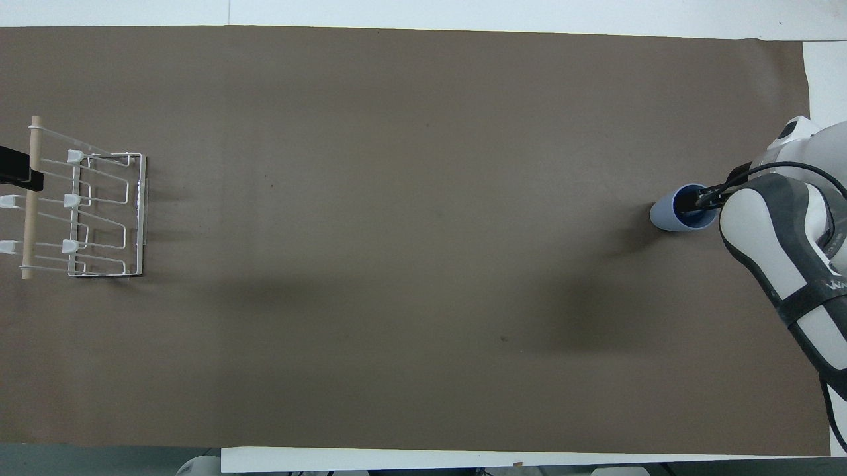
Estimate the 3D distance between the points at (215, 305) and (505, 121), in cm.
65.1
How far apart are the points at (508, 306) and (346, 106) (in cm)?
49.5
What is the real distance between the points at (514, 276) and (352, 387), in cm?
36.3
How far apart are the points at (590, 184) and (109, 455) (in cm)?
179.9
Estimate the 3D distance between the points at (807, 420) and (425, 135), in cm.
87.9
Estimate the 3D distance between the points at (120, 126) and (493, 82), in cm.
73.2
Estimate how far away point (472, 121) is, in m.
0.87
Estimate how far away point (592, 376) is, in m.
0.84
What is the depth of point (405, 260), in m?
0.85
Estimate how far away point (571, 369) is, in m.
0.84
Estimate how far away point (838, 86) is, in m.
0.88
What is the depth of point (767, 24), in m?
0.89
